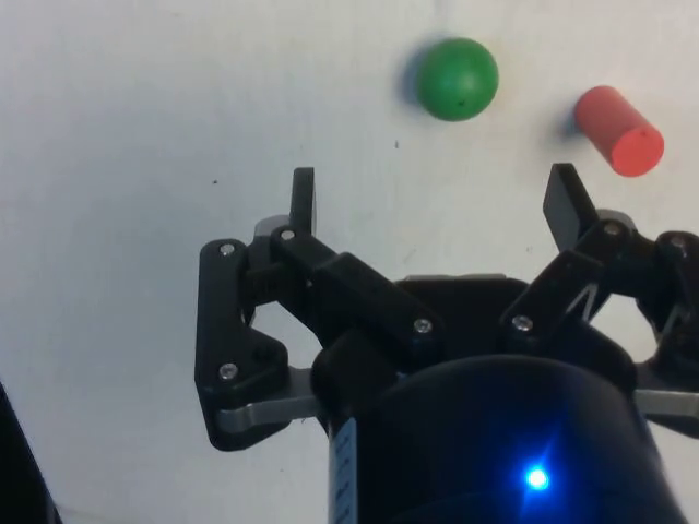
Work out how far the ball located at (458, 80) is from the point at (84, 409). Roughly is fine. ~0.38 m
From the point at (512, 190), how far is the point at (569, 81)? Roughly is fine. About 0.07 m apart.
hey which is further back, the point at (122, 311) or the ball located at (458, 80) The point at (122, 311) is further.
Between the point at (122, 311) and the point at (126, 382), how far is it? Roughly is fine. Roughly 0.07 m in a straight line.
